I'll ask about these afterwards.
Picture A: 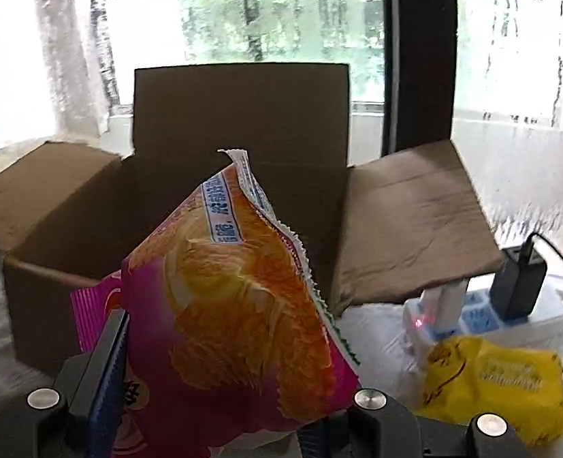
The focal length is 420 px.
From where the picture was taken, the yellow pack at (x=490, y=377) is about 0.280 meters away.
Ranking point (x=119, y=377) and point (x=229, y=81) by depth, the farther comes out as point (x=229, y=81).
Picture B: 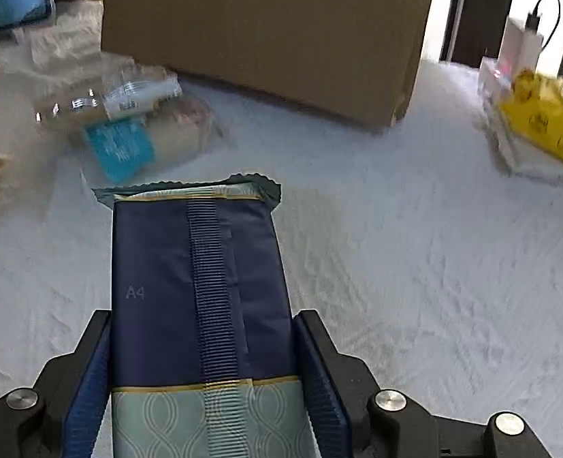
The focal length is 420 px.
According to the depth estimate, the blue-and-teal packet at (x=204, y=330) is 0.108 meters from the camera.
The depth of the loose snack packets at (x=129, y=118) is 0.256 meters.
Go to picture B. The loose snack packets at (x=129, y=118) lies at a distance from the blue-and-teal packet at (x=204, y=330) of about 0.196 meters.
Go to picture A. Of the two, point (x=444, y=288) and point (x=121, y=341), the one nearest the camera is point (x=121, y=341).
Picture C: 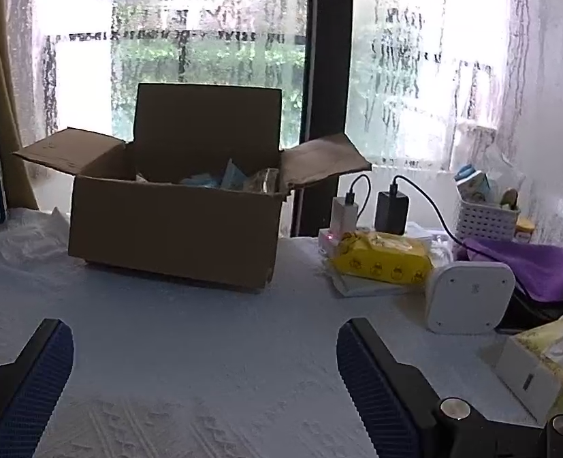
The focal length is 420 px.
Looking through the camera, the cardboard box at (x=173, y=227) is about 0.502 meters away.
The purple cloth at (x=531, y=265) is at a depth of 0.520 meters.
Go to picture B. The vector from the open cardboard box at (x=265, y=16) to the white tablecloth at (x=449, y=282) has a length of 0.219 meters.
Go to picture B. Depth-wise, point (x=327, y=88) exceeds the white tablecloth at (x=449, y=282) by 0.066 meters.
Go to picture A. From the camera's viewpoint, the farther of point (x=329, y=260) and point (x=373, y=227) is point (x=329, y=260).
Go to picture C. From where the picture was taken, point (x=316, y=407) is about 0.364 meters away.
